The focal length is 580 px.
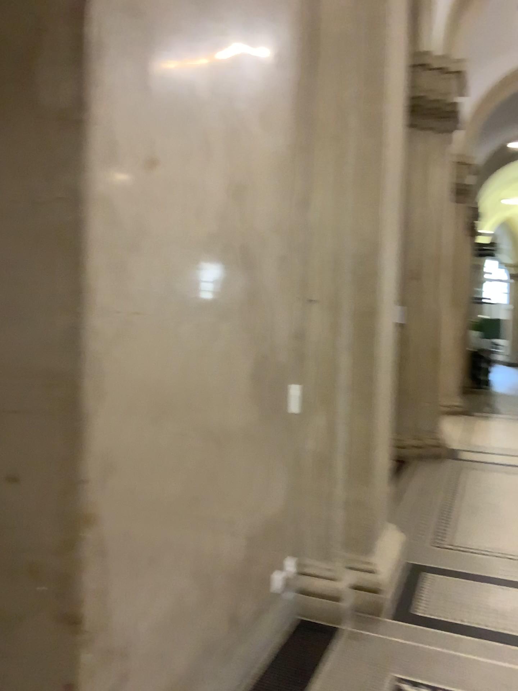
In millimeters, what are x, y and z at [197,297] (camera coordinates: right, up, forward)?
(-210, 155, 1921)

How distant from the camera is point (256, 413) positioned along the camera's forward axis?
2443 mm

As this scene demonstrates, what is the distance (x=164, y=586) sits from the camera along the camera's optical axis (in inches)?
70.7

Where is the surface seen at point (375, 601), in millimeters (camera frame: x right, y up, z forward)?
(615, -1382, 3094)

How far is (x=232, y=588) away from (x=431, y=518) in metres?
2.80

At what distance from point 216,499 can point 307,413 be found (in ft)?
3.33

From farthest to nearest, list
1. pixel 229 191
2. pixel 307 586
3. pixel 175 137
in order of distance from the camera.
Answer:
1. pixel 307 586
2. pixel 229 191
3. pixel 175 137

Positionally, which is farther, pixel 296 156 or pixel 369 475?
pixel 369 475

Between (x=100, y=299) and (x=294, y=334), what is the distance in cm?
150

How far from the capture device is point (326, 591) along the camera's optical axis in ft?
9.92

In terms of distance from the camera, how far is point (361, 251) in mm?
3133

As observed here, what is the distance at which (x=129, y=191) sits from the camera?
1.56 metres

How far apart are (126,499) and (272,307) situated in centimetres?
122

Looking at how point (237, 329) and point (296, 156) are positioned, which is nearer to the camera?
point (237, 329)

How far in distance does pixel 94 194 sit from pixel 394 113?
2272mm

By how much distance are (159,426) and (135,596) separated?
19.0 inches

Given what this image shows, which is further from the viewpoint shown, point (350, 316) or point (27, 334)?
point (350, 316)

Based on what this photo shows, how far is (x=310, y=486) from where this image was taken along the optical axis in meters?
3.05

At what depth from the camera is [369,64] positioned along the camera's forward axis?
311 cm

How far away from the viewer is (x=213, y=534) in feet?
6.91

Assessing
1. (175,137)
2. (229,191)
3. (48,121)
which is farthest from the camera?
(229,191)

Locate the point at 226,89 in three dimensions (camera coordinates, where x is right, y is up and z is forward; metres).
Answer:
(-0.12, 0.91, 2.07)

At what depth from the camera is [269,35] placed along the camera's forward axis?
7.95 ft
